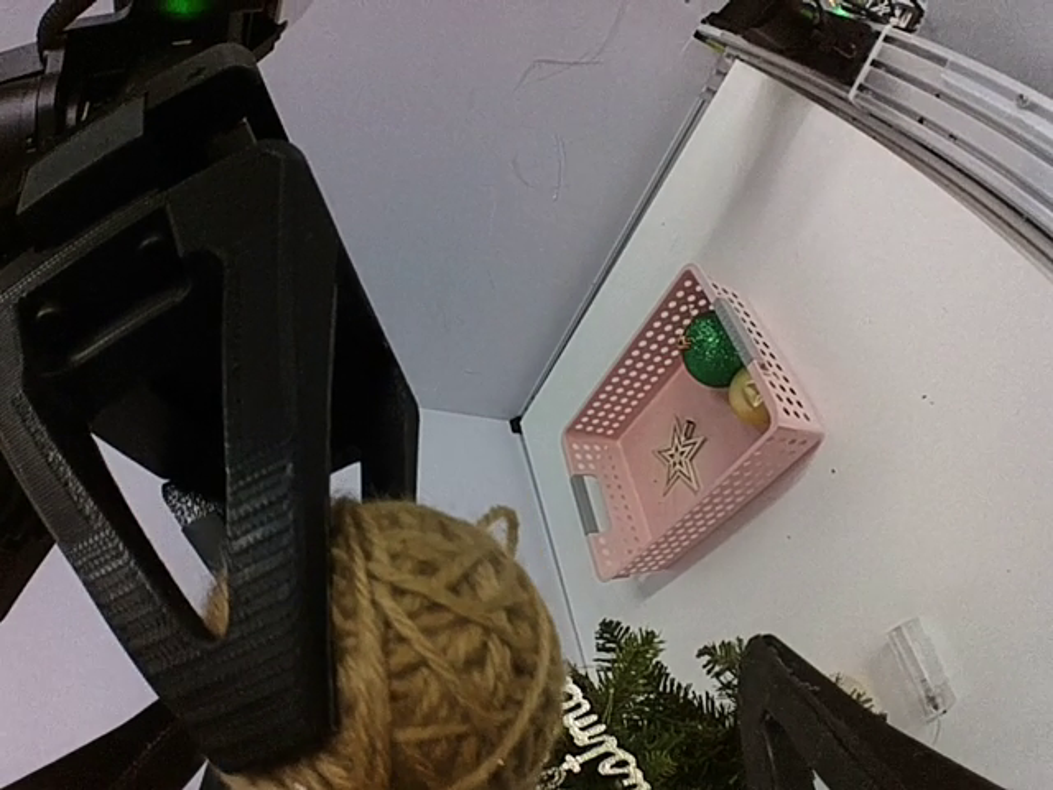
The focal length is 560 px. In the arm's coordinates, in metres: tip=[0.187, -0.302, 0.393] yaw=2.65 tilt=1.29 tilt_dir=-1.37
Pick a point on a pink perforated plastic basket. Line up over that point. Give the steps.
Pink perforated plastic basket: pixel (711, 496)
Going straight down, the gripper lands at: (1049, 557)
Error right in the image ~ -0.267 m
Error up in the image ~ 0.104 m
Image right, in the arm's axes = (cos(yaw), sin(yaw)) = (cos(2.65), sin(2.65)) = (-0.882, 0.472)
Image up, in the arm's axes = (-sin(yaw), cos(yaw)) = (-0.472, -0.882)
Move = error right * image right + error up * image up = -0.267 * (-0.882, 0.472) + 0.104 * (-0.472, -0.882) = (0.186, -0.218) m
Target = tip + move = (0.187, -0.302) + (0.186, -0.218) = (0.373, -0.520) m
Length of the move = sqrt(0.186**2 + (-0.218)**2) = 0.287 m
Lined up to begin with (within 0.02 m)? 0.287 >= 0.02, so no
